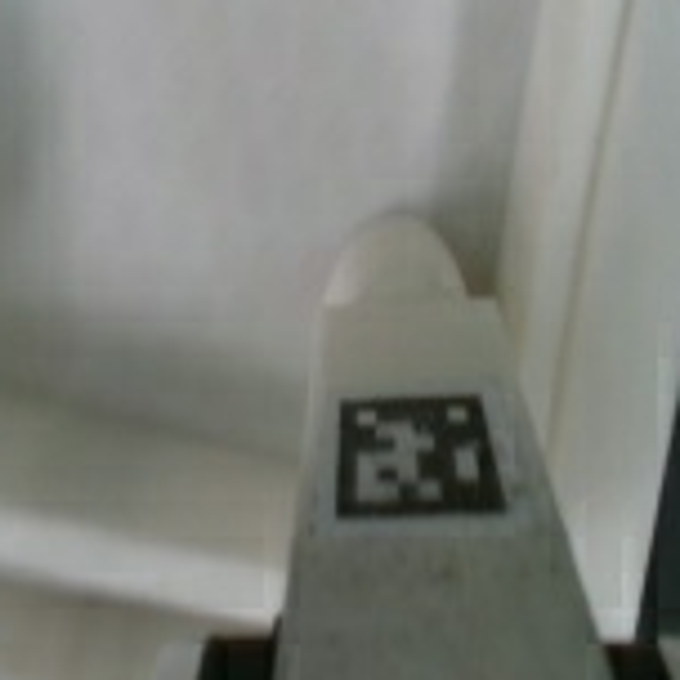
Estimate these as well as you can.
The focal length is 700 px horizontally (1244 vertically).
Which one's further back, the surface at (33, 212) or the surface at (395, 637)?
the surface at (33, 212)

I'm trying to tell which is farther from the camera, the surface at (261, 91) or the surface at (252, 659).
the surface at (261, 91)

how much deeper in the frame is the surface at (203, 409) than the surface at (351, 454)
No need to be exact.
roughly 70 millimeters

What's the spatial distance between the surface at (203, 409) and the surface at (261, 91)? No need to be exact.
roughly 41 millimeters

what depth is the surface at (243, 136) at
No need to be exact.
roughly 147 millimeters

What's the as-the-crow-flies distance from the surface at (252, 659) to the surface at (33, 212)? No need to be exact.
roughly 94 millimeters

